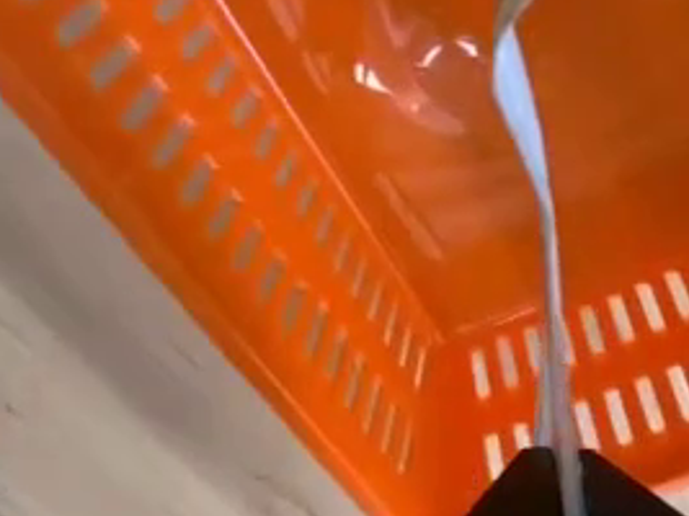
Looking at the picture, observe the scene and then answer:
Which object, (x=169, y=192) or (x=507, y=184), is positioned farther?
(x=507, y=184)

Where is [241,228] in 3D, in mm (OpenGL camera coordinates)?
(-17, 5, -150)

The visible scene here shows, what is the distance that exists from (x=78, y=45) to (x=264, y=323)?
0.167ft

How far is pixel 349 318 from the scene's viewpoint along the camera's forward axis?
0.561 feet

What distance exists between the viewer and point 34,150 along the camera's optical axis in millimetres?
194

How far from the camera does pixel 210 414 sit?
236 mm

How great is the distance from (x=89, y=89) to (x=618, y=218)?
11.1cm

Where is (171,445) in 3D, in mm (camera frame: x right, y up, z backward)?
(-48, -53, -244)

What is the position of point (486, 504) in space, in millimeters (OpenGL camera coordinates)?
(15, -26, -84)

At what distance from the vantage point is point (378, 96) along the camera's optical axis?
0.17 m

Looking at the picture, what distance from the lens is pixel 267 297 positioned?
15.1 cm

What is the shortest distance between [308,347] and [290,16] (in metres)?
0.06

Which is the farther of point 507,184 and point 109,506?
point 109,506

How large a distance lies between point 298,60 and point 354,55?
11mm

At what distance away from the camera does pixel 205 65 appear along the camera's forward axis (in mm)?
156

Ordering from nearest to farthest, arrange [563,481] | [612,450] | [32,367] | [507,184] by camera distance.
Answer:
1. [563,481]
2. [612,450]
3. [507,184]
4. [32,367]

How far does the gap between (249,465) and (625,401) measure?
0.400ft

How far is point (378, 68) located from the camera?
16.9cm

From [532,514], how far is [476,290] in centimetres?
11.8

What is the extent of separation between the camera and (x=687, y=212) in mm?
178

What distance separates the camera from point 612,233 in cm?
18.3

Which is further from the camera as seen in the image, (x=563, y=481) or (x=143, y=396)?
(x=143, y=396)

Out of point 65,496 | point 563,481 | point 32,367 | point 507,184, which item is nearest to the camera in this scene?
point 563,481
